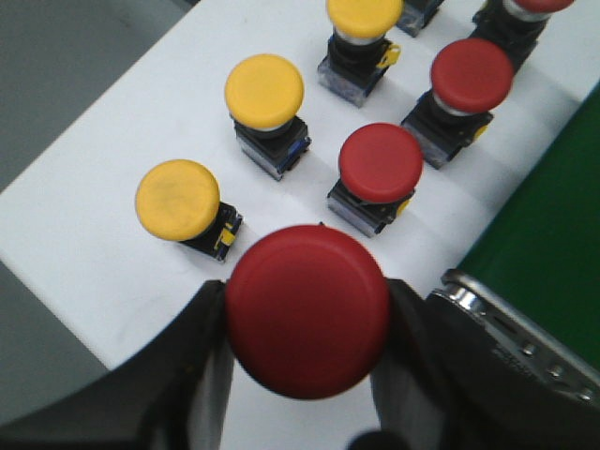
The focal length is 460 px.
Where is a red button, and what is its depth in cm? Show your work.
Pixel: (307, 294)
Endpoints: (307, 225), (307, 398)
Size in the image = 398 - 225 = 173 px
True size: about 4.0 cm
Depth = focal length * true size / size in the image = 460 * 4.0 / 173 = 10.6 cm
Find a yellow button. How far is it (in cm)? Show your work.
Pixel: (178, 201)
Endpoints: (136, 200), (218, 200)
Size in the image = 218 - 136 = 82 px
True size: about 3.7 cm
Depth = focal length * true size / size in the image = 460 * 3.7 / 82 = 20.8 cm
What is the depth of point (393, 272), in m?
0.27
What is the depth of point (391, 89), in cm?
30.3
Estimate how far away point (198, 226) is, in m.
0.21
